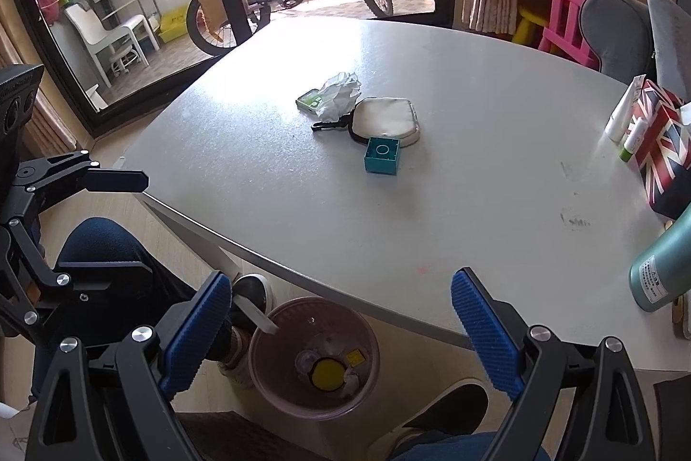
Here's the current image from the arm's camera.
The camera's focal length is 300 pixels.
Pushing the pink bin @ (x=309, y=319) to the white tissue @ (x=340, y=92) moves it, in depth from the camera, closer
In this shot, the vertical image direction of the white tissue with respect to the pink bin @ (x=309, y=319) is up.
